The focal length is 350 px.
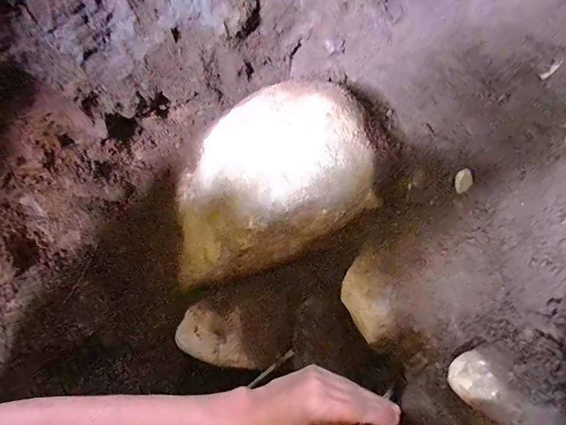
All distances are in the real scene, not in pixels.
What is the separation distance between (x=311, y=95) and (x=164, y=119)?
0.890 feet

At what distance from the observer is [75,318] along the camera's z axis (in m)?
0.52

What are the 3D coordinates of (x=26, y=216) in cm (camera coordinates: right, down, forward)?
(-38.0, 0.5, 52.1)

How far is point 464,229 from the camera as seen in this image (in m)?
0.43

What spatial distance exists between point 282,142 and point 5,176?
405 mm

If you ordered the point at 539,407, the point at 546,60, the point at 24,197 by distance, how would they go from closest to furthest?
the point at 539,407 < the point at 546,60 < the point at 24,197

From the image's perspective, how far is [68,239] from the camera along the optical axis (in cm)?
53.9

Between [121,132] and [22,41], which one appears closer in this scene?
[22,41]

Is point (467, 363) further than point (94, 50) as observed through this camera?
No

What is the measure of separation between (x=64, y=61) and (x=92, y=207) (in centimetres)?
21.4

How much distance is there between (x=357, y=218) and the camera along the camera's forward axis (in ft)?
1.57

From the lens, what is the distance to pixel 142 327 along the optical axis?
1.803ft

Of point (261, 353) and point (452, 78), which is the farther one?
point (261, 353)

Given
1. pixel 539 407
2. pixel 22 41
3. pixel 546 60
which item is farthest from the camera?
pixel 22 41

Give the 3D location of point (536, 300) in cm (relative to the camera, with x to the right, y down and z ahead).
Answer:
(25.3, 8.8, 35.1)

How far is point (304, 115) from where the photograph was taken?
427 millimetres

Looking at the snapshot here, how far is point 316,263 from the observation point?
49.8 cm

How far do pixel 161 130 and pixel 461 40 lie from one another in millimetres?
458

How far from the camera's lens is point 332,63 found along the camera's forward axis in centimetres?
52.5

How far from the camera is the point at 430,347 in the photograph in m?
0.39

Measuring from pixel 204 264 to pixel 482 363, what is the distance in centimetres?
34.8

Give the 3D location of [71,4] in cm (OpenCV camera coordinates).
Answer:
(-26.1, -25.6, 43.3)

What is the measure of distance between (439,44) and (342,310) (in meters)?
0.37
